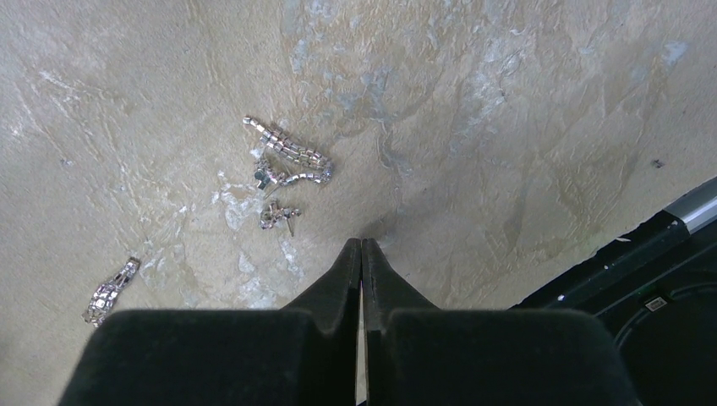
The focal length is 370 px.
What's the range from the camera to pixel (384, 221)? 0.154 metres.
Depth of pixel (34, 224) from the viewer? 0.144 metres.
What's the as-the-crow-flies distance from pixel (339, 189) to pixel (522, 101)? 0.077 metres.
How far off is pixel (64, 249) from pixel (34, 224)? 0.014 metres.
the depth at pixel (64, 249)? 0.150 metres.
